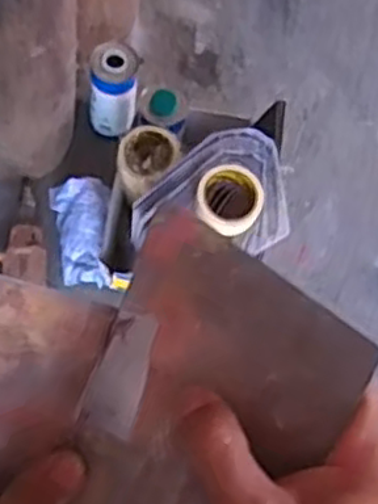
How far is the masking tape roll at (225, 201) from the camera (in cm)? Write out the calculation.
Opposite edges: (229, 163), (229, 238)
Physical size ≈ 11.4 cm
Apparent size = 238 − 163 = 75 px
Focal length ≈ 820 px
Depth = focal length × physical size / apparent size = 820 × 11.4 / 75 = 124.6 cm
